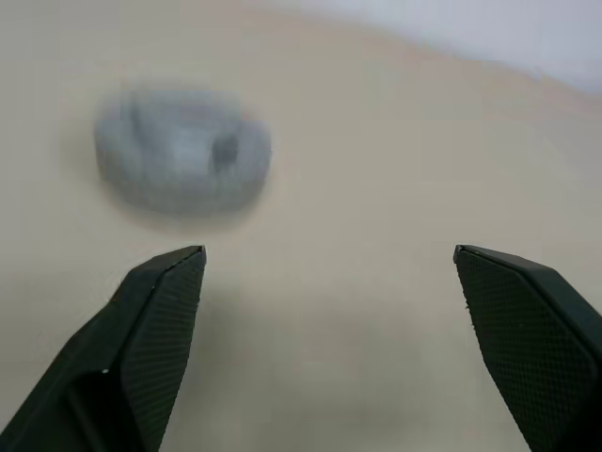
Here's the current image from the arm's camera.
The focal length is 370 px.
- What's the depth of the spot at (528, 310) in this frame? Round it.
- About 7 centimetres
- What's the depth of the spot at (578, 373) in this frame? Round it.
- About 6 centimetres
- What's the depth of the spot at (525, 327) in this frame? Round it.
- About 7 centimetres
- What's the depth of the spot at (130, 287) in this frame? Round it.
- About 7 centimetres
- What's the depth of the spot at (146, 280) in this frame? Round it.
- About 7 centimetres
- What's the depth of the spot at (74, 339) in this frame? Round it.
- About 6 centimetres
